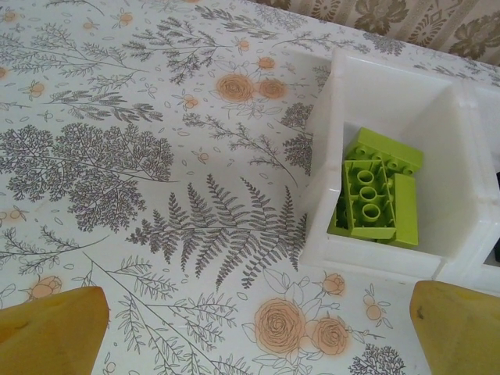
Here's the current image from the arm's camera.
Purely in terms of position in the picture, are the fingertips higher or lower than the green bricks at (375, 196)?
lower
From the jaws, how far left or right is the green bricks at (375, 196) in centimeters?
9.4 to the right
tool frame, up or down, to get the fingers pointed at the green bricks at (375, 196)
down
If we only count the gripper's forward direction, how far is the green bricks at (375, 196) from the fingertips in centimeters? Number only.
14.4
